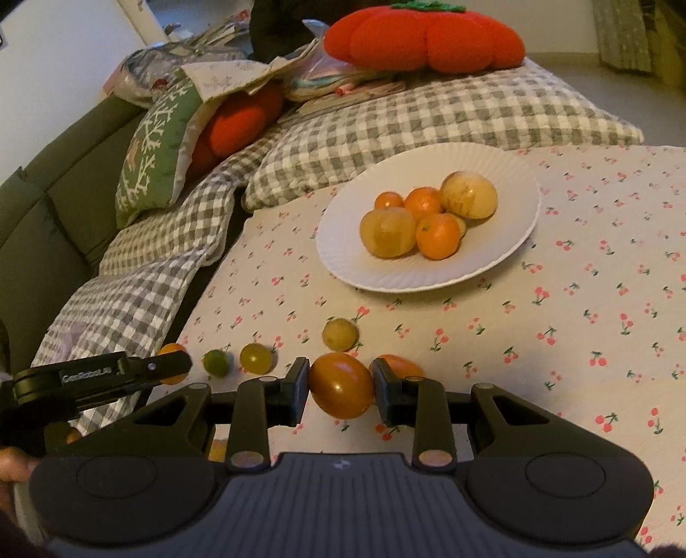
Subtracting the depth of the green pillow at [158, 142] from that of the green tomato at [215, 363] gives -7.0 inches.
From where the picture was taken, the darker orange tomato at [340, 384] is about 5.0 inches away.
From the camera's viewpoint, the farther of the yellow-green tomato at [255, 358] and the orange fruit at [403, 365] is the yellow-green tomato.
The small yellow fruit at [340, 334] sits 9.8 inches from the camera.
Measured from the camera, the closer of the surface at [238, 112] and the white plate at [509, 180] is the white plate at [509, 180].
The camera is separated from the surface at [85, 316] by 17.9 inches.
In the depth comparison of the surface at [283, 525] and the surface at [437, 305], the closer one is the surface at [283, 525].
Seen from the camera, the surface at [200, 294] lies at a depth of 16.9 inches.
